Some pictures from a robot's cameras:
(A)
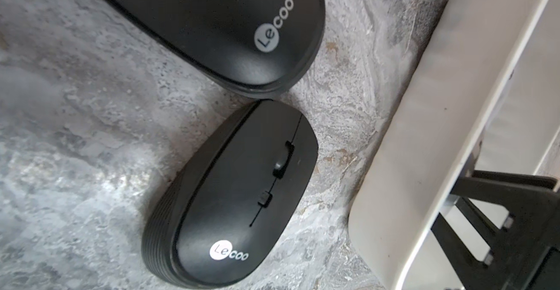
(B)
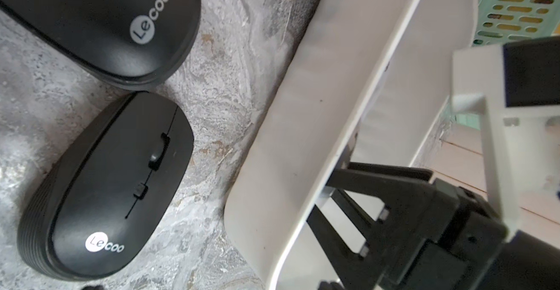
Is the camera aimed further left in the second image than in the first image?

No.

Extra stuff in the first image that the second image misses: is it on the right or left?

Left.

